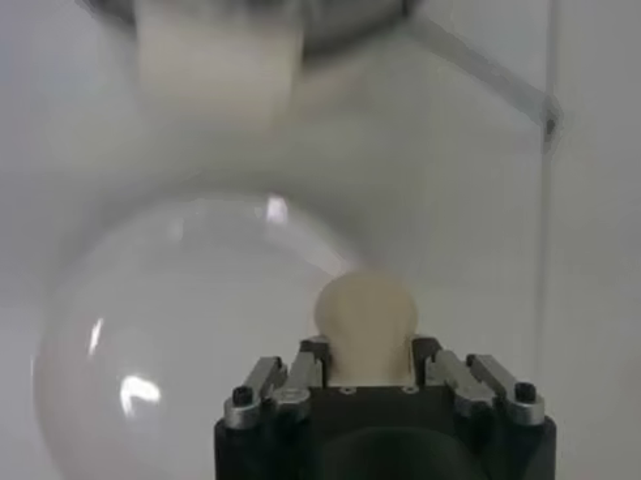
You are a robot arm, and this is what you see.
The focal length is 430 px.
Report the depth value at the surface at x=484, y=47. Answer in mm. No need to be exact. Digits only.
470

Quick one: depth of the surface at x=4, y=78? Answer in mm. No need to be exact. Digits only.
395

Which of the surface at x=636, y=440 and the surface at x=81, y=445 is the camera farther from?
surface at x=636, y=440

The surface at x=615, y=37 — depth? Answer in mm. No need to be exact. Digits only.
497

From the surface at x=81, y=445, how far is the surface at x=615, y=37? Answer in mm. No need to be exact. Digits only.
718

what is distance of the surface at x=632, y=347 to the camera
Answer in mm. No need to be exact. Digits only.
487

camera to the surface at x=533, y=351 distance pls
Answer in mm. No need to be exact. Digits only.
467

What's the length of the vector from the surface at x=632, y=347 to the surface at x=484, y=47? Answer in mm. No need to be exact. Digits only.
395

